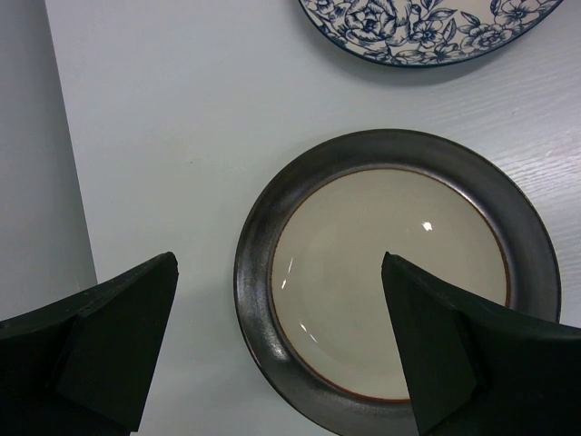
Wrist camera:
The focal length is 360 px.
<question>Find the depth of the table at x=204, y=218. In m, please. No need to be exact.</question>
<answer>Close to 0.32 meters.</answer>
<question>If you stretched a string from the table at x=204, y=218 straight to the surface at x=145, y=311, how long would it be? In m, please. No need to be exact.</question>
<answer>Somewhere around 0.20 meters.</answer>
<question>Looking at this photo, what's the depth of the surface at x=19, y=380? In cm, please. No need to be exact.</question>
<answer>The depth is 6 centimeters.</answer>
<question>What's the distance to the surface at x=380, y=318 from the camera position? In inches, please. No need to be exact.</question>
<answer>About 10 inches.</answer>
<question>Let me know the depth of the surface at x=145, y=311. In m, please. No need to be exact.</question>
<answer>It's about 0.12 meters away.</answer>
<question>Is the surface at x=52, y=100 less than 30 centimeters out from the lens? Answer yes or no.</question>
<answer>no</answer>
